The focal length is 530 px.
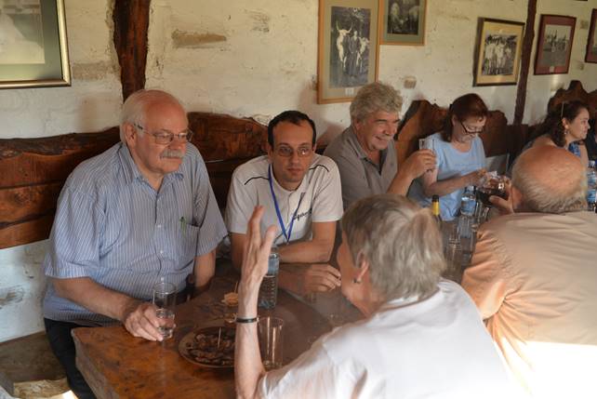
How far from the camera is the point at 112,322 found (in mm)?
2168

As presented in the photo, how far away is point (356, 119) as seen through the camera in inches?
120

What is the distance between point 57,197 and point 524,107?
445cm

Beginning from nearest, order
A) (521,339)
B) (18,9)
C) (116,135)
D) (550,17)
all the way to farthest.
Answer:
1. (521,339)
2. (18,9)
3. (116,135)
4. (550,17)

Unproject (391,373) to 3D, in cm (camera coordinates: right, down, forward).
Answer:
(20, 37, 115)

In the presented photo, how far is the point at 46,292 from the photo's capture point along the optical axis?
2418 millimetres

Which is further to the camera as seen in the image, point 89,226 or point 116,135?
point 116,135

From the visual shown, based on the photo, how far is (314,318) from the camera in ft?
5.91

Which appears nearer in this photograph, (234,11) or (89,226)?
(89,226)

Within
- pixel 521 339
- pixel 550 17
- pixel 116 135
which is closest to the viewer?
pixel 521 339

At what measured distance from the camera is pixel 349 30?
3486 millimetres

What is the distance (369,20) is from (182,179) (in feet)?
6.39

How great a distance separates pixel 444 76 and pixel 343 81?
1186mm

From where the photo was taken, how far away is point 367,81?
3.70 metres

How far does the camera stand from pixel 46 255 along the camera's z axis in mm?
2322

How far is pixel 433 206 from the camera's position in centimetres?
257

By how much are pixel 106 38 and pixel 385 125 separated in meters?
1.50

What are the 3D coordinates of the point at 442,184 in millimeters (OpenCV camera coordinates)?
(944, -98, 3508)

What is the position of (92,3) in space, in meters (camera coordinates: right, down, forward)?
(-0.91, -0.87, 2.36)

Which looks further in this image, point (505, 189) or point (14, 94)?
point (505, 189)

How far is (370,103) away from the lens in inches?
118

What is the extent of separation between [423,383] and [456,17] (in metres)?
3.73
